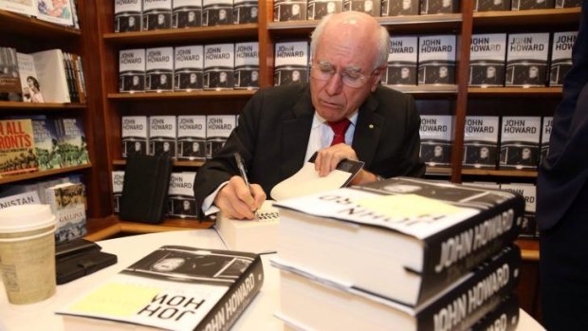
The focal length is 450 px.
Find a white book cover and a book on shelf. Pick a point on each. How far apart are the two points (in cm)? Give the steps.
White book cover: pixel (560, 56), depth ≈ 186.7 cm
Book on shelf: pixel (481, 141), depth ≈ 199.0 cm
Difference across the image ≈ 44.6 cm
Depth difference = 199.0 - 186.7 = 12.3 cm
Total distance = sqrt(difference across the image^2 + depth difference^2) = sqrt(44.6^2 + 12.3^2) = 46.3 cm
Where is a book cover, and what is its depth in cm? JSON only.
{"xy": [527, 59], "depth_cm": 190.0}
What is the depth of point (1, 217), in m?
0.84
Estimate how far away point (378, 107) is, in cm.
159.9
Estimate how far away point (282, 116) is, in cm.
158.1
